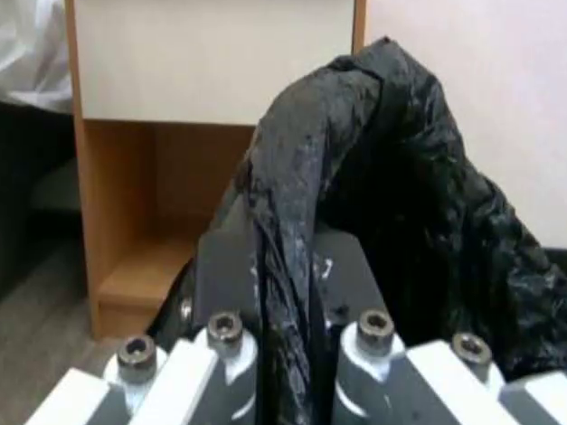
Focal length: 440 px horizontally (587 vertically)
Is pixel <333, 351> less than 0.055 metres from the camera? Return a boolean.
False
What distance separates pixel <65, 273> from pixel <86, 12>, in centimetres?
44.7
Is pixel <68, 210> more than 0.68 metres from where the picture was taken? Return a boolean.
True
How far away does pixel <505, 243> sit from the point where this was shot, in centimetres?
20.1
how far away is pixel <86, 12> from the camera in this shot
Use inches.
21.8
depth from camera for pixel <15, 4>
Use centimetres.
42.0
